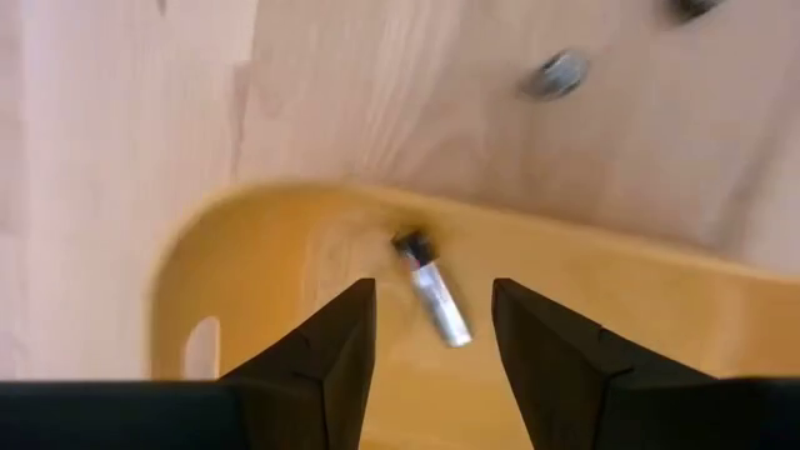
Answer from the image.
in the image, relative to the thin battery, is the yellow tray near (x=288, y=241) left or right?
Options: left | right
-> left
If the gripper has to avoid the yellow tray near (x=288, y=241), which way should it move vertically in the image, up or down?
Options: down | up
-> down
